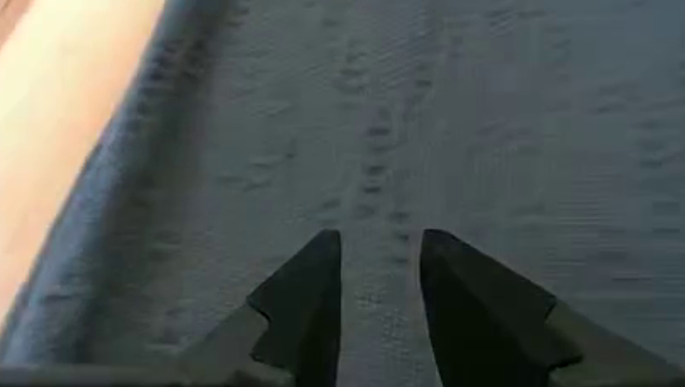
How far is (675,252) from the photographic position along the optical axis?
0.145 metres

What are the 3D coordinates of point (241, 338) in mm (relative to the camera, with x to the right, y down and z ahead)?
(-12, 17, 65)

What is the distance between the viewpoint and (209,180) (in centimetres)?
16.2

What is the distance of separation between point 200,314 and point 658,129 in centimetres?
13.9

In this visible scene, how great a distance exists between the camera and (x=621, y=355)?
6.2cm

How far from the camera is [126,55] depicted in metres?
0.183

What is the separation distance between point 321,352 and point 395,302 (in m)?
0.072

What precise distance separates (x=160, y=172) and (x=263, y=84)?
0.042 metres

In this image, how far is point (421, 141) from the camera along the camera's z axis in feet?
0.532

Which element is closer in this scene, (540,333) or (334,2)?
(540,333)

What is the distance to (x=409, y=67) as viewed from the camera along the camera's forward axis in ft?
0.567

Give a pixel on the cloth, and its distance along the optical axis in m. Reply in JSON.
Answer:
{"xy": [463, 51], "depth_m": 0.174}

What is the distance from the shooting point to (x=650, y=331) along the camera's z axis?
0.450 ft

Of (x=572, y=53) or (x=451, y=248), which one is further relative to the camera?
(x=572, y=53)

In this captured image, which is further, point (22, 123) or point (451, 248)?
point (22, 123)

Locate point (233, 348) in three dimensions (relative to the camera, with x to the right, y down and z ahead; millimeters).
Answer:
(-12, 17, 62)

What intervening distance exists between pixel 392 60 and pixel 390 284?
0.072 metres

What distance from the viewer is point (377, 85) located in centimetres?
17.1
